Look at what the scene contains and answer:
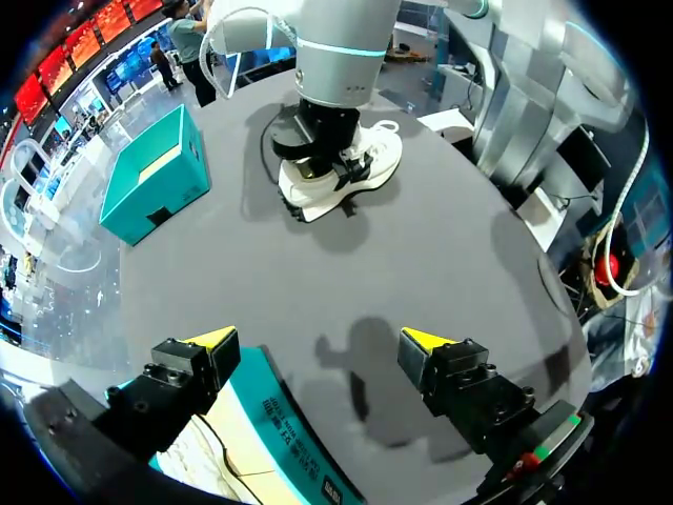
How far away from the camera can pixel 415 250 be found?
376mm

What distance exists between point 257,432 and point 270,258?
0.294 meters

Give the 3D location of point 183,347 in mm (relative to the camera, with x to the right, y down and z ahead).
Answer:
(-58, 39, 69)

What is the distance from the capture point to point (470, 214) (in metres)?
0.395

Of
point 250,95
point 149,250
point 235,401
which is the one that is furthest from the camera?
point 250,95

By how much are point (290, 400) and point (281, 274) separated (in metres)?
0.219

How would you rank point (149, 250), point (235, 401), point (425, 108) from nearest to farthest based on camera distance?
point (235, 401)
point (149, 250)
point (425, 108)

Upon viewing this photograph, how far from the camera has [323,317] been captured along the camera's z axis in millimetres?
347

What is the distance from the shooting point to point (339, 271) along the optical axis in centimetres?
37.5

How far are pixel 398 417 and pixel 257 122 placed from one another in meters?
0.819

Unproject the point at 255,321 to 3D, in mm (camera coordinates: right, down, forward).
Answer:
(-125, 120, 352)

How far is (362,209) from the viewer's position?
42.2 cm

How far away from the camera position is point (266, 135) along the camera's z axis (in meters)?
0.558

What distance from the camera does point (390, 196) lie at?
0.429 m

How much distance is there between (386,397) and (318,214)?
13.47 inches

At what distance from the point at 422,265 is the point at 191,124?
0.767 meters

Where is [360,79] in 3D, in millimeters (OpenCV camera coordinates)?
(33, -180, 180)

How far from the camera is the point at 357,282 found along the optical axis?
365mm

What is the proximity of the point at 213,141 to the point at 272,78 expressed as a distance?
490 millimetres

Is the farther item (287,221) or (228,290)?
(287,221)

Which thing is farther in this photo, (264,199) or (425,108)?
(425,108)

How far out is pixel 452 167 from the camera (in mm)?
449
